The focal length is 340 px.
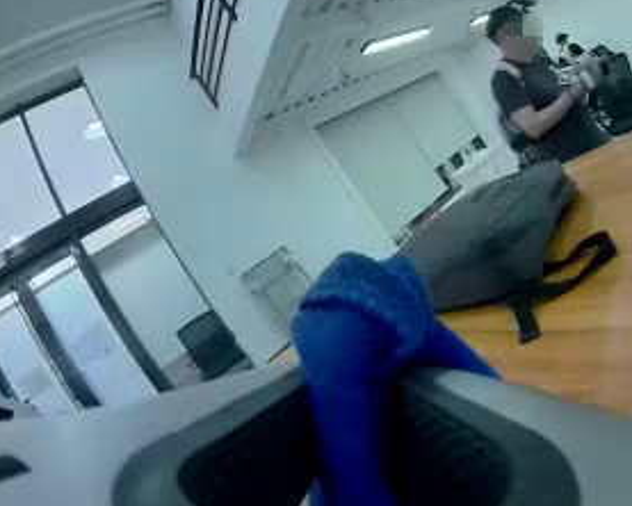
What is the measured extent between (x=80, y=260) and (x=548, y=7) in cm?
765.8

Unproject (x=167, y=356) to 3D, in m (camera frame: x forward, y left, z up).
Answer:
(3.925, 1.728, -1.244)

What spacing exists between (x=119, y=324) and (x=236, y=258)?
1568 mm

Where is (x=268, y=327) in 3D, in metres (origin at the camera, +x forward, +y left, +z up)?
(4.046, 0.558, -0.869)

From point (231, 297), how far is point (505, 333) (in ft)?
12.37

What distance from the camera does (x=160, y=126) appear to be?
4.00m

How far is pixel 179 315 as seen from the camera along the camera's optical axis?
4.04m

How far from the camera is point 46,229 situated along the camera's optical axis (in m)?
3.59

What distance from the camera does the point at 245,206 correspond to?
13.803ft

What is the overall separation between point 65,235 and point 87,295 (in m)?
0.75

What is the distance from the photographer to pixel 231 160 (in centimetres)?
424.1

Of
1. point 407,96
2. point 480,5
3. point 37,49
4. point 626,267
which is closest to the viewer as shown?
point 626,267

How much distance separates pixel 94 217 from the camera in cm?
381.0

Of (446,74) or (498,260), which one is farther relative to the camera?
(446,74)

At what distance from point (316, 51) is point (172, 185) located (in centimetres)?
231.5

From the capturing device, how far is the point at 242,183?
13.916 ft

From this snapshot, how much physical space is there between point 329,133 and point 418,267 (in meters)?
4.64

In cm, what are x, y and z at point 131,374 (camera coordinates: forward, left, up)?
(374.6, 211.2, -144.7)

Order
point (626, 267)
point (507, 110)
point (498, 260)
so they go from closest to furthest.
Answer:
1. point (626, 267)
2. point (498, 260)
3. point (507, 110)

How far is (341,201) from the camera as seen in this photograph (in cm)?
465.4

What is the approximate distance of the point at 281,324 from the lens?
3.99 meters

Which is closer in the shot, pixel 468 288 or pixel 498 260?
pixel 498 260
